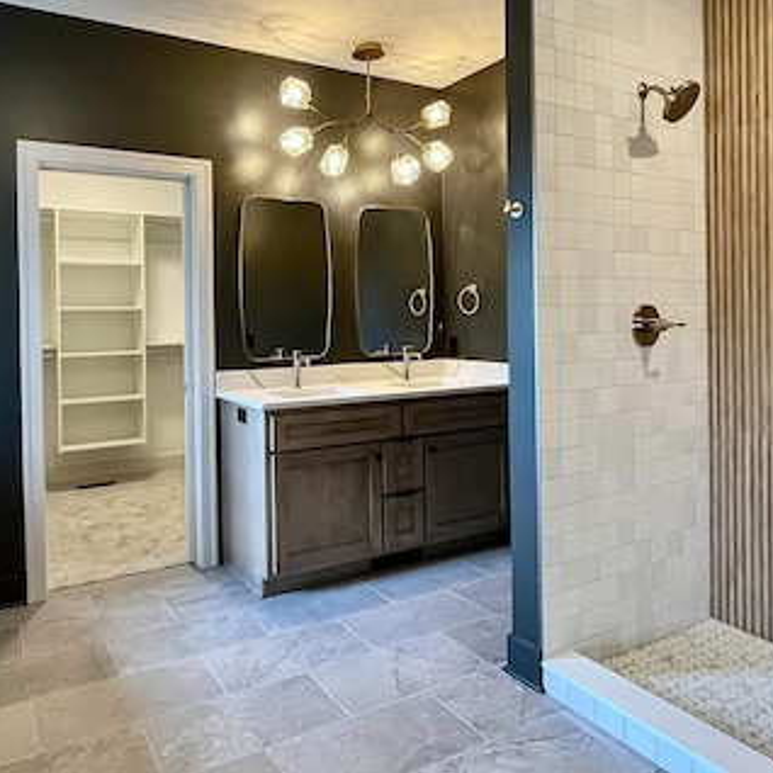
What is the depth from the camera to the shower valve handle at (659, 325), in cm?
236.3
